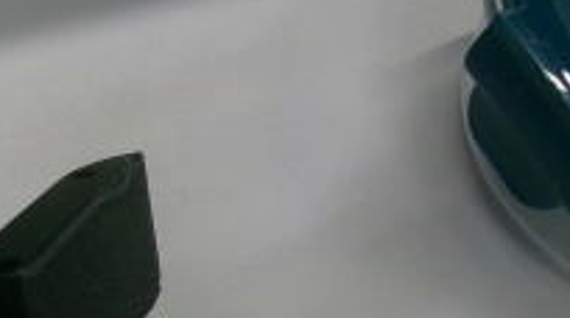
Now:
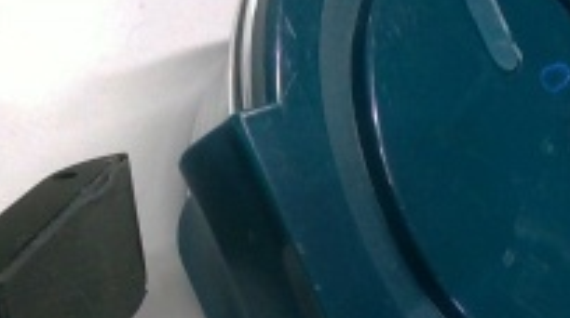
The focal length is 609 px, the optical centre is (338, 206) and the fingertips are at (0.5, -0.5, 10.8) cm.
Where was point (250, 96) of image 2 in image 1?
[502, 4]
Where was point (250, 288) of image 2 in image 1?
[529, 127]
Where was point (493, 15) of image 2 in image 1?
out of view
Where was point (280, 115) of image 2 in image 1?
[526, 11]
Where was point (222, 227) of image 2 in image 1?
[500, 93]
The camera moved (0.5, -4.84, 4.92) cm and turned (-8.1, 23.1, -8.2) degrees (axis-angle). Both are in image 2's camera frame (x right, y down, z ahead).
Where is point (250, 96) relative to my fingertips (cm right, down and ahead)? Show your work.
In image 1: (502, 4)
Lens distortion: small
Without the rotation = (502, 4) rotated by (8.1, -23.1, 8.2) degrees = (289, -80)
Parallax in y = -80 - 96 = -176 px
Pixels from centre = -80 - 206 = -286 px
Depth = (focal length × move down - pixels from centre × move ahead) / parallax = (609 × (-4.84) - (-286) × 4.92) / (-176) = (-2947.56 - (-1407.12)) / (-176) = -1540.44 / (-176) = 8.8 cm
Right of the camera = (x - centre x) × depth / focal length = (250 - 338) × 8.8 / 609 = -1.3 cm
Down from the camera = (y - centre y) × depth / focal length = (96 - 206) × 8.8 / 609 = -1.6 cm
From the fingertips = (right, down, depth) - fingertips = (-1.3, -1.6, 8.8) - (0.5, -0.5, 10.8) = (-1.8, -1.1, -2.0) cm
If I closed now, would that point be between the fingertips? maybe
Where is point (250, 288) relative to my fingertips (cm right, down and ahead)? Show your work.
In image 1: (529, 127)
Lens distortion: small
Without the rotation = (529, 127) rotated by (8.1, -23.1, 8.2) degrees = (295, 52)
Parallax in y = 52 - 288 = -236 px
Pixels from centre = 52 - 206 = -154 px
Depth = (focal length × move down - pixels from centre × move ahead) / parallax = (609 × (-4.84) - (-154) × 4.92) / (-236) = (-2947.56 - (-757.68)) / (-236) = -2189.88 / (-236) = 9.3 cm
Right of the camera = (x - centre x) × depth / focal length = (250 - 338) × 9.3 / 609 = -1.3 cm
Down from the camera = (y - centre y) × depth / focal length = (288 - 206) × 9.3 / 609 = 1.3 cm
From the fingertips = (right, down, depth) - fingertips = (-1.3, 1.3, 9.3) - (0.5, -0.5, 10.8) = (-1.8, 1.8, -1.5) cm
If I closed now, would that point be between the fingertips? maybe
